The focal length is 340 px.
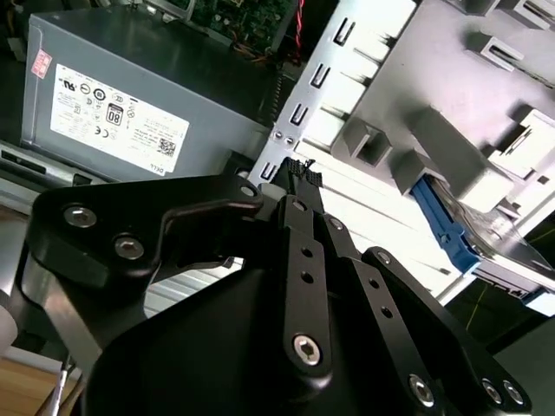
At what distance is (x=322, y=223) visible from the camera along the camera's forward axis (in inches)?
4.89

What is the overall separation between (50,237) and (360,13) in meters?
0.15

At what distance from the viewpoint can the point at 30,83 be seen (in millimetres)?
193

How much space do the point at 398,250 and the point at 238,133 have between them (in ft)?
1.03

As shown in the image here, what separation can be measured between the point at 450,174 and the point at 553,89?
17.0 centimetres

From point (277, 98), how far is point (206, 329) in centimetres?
21.0

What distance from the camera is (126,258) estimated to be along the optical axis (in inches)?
2.69

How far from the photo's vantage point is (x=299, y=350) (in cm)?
6.3

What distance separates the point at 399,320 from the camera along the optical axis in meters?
0.08

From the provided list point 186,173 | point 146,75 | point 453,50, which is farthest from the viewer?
point 453,50

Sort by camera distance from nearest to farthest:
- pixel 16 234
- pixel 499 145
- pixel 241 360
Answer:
pixel 241 360, pixel 499 145, pixel 16 234

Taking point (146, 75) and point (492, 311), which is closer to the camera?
point (146, 75)

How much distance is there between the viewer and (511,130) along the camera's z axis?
13.39 inches

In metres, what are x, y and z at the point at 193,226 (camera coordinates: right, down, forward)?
(-0.023, 0.006, 0.097)

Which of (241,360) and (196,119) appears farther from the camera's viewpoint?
(196,119)

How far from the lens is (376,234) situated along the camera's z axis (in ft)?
1.41

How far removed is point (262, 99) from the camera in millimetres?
234

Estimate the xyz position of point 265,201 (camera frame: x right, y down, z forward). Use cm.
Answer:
(-0.4, -0.2, 12.5)

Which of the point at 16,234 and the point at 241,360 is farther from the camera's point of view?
the point at 16,234

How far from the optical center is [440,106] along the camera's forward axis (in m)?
0.33

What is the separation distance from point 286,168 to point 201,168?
0.08 meters

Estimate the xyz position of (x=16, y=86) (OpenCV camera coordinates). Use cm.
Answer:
(-22.0, -10.2, 28.8)

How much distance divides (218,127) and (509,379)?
0.17 m
